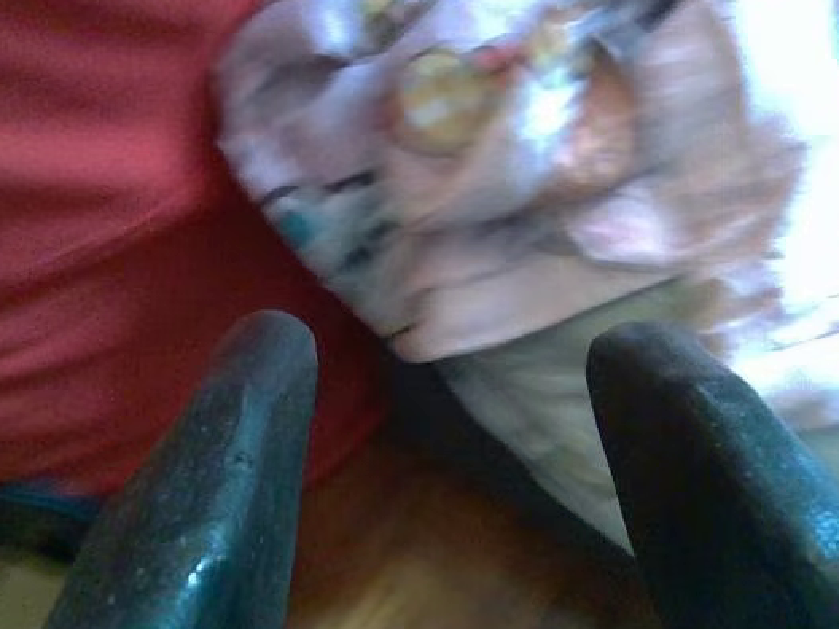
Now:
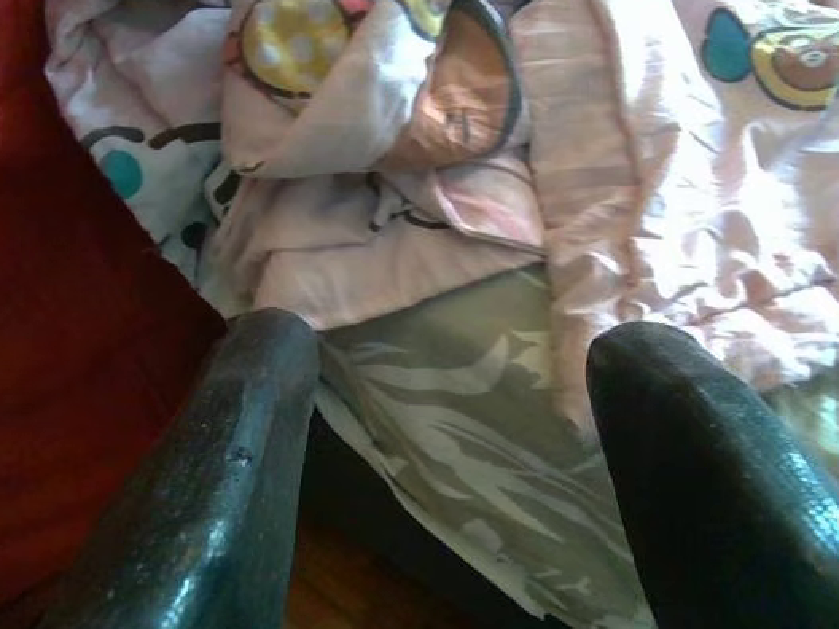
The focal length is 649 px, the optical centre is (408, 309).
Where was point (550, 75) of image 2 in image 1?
[675, 103]
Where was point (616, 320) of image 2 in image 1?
[746, 340]
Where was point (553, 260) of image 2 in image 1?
[680, 280]
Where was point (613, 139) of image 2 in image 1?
[739, 160]
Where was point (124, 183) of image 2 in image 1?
[294, 238]
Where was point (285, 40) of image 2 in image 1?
[427, 105]
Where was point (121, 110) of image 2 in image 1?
[286, 171]
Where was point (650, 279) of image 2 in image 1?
[777, 299]
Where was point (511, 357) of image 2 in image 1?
hidden
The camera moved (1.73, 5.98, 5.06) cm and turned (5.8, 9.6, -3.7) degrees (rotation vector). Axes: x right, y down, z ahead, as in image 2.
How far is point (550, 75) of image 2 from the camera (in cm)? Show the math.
In image 1: (675, 103)
Lens distortion: small
Without the rotation = (675, 103) rotated by (-5.8, -9.6, 3.7) degrees = (560, 195)
Parallax in y = 195 - 75 = 120 px
Pixels from centre = 195 - 309 = -114 px
Depth = (focal length * move down - pixels from centre * move ahead) / parallax = (649 * 5.98 - (-114) * 5.06) / 120 = (3881.02 - (-576.84)) / 120 = 4457.86 / 120 = 37.1 cm
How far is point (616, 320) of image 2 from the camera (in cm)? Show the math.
In image 1: (746, 340)
Lens distortion: small
Without the rotation = (746, 340) rotated by (-5.8, -9.6, 3.7) degrees = (616, 419)
Parallax in y = 419 - 320 = 99 px
Pixels from centre = 419 - 309 = 110 px
Depth = (focal length * move down - pixels from centre * move ahead) / parallax = (649 * 5.98 - 110 * 5.06) / 99 = (3881.02 - 556.6) / 99 = 3324.42 / 99 = 33.6 cm
